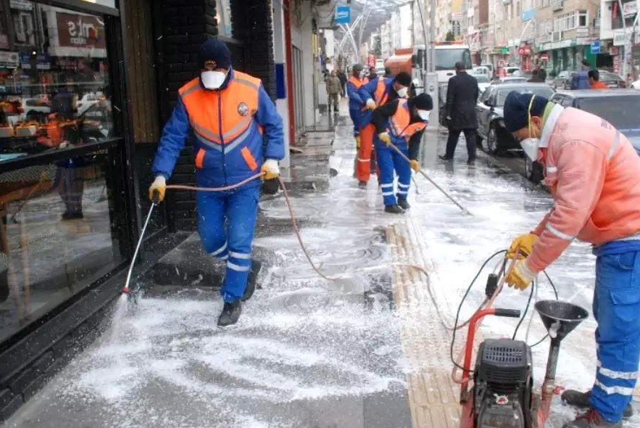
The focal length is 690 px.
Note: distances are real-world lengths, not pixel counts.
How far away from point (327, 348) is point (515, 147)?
11.6 metres

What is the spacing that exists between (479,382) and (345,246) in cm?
413

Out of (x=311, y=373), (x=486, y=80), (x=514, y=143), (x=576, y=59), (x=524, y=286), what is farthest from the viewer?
(x=576, y=59)

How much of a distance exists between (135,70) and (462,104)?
321 inches

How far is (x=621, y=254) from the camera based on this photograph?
3.21m

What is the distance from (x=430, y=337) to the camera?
4.51 meters

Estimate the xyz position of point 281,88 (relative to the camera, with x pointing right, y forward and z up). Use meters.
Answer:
(-0.66, 11.77, 2.16)

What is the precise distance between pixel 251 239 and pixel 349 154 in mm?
10052

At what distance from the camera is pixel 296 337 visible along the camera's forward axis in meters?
4.57

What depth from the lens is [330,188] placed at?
401 inches

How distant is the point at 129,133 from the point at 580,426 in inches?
145

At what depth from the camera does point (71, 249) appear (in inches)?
209

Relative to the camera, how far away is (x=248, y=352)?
14.2 feet

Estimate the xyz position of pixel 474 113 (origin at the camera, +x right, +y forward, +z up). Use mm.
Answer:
(3008, 13288, 1955)

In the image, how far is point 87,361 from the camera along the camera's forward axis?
428 centimetres

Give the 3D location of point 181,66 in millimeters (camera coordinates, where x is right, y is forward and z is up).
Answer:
(-1347, 6700, 1437)

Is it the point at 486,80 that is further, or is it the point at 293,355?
the point at 486,80

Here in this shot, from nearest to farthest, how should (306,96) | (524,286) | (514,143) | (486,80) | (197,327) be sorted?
(524,286)
(197,327)
(514,143)
(306,96)
(486,80)

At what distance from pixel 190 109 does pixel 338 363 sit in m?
1.99

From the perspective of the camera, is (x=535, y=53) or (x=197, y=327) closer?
(x=197, y=327)

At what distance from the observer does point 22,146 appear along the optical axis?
171 inches

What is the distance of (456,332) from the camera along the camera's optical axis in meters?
4.70
